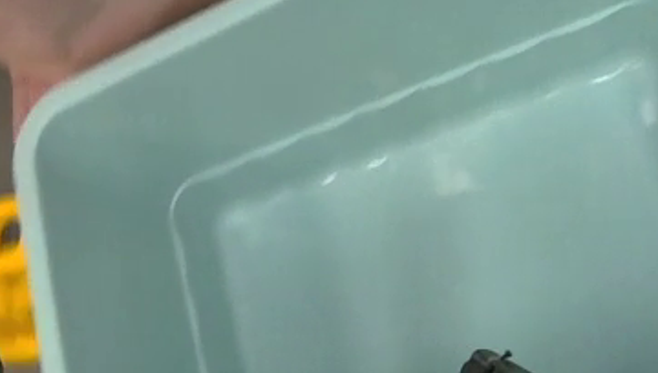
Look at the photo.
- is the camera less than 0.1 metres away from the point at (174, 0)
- no
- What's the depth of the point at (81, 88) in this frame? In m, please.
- 0.331 metres or so.
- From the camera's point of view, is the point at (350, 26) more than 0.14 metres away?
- yes
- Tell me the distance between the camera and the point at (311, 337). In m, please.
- About 0.416 metres from the camera.
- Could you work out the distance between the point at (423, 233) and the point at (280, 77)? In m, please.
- Just about 0.113 metres.
